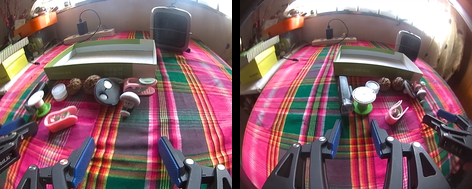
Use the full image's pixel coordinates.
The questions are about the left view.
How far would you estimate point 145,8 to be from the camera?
1.507 feet

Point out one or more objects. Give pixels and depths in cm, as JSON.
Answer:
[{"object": "plaid cloth", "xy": [211, 99], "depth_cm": 14.8}, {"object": "open green box", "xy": [96, 69], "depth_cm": 20.2}]

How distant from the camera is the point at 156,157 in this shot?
0.334 ft

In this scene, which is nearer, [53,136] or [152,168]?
[152,168]

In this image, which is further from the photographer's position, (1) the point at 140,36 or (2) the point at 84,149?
(1) the point at 140,36

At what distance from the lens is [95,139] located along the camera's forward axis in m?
0.127

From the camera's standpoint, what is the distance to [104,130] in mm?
135

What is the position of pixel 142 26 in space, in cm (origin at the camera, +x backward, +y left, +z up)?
(-52.9, -12.9, 35.8)

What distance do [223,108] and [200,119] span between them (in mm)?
64

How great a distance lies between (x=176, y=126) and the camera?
12.5cm

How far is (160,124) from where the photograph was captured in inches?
5.13

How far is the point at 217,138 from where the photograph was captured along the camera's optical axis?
98mm

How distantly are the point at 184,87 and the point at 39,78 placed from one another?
349 millimetres

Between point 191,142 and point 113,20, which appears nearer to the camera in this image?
point 191,142

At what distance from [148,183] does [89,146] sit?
66 mm

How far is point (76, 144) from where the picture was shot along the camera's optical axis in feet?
0.409

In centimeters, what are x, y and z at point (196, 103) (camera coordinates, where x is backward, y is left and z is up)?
(-14.7, -12.2, -1.0)

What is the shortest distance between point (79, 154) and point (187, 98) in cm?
16.6
